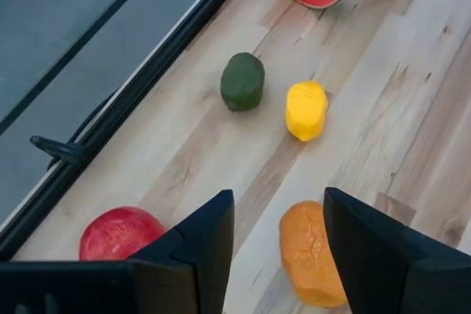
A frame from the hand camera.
After rotating the image a quarter turn to the left, would the avocado sit above or below the red apple?
1: above
2: below
1
Which way do you tap the red apple, right or left in this view, to open the gap between it and the orange oblong fruit @ (306,255)?
1: left
2: right
1
When handing tools across in bottom-to-top image order, which of the avocado or the red apple passes over last?
1: the avocado
2: the red apple
1
